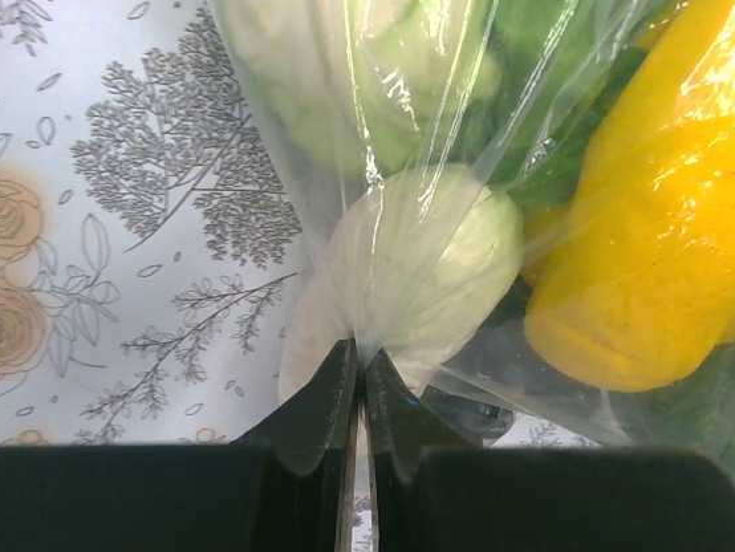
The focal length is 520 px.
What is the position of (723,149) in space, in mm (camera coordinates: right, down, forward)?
(81, -29, 118)

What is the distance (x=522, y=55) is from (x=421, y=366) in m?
0.086

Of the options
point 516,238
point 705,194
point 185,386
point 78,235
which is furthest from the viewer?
point 185,386

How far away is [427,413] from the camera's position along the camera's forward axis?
0.091 m

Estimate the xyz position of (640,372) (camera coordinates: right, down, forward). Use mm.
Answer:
(75, 27, 142)

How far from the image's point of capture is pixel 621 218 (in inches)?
5.06

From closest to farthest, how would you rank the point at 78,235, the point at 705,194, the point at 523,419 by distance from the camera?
the point at 705,194 → the point at 78,235 → the point at 523,419

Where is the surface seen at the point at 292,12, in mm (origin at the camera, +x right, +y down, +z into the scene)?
(-19, -66, 132)

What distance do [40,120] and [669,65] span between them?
0.603ft

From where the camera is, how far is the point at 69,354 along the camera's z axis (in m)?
0.194

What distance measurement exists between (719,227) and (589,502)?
117 mm

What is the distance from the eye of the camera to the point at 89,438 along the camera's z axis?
20.6 cm

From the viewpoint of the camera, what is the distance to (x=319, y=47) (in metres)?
0.132

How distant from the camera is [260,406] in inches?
8.89

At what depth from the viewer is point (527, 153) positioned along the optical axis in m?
0.140

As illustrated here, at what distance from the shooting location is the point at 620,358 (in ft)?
0.464

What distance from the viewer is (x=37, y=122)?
0.557 feet

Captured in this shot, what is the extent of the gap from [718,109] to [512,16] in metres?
0.053

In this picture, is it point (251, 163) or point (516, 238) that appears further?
point (251, 163)

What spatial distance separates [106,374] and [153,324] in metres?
0.027

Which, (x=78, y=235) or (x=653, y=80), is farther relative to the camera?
(x=78, y=235)

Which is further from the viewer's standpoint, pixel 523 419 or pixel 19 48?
pixel 523 419

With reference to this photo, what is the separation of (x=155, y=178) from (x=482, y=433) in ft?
0.615
